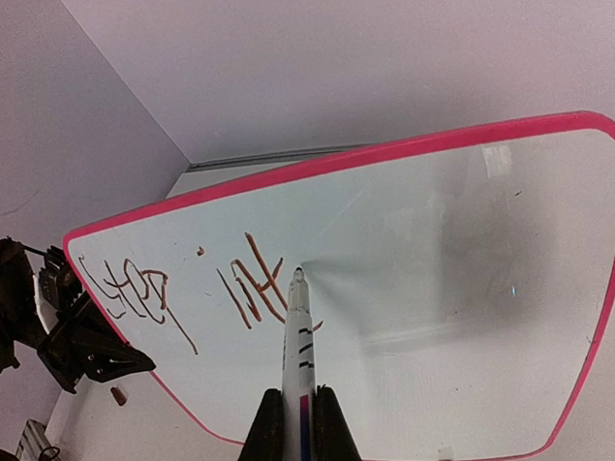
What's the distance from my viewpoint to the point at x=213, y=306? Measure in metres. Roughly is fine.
~0.19 metres
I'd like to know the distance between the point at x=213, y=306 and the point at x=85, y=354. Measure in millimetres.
~174 millimetres
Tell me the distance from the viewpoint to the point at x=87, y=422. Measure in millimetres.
~433 millimetres
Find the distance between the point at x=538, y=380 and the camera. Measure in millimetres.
~152 millimetres
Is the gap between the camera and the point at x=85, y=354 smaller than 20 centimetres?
nope
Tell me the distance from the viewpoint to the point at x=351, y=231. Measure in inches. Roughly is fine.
~5 inches
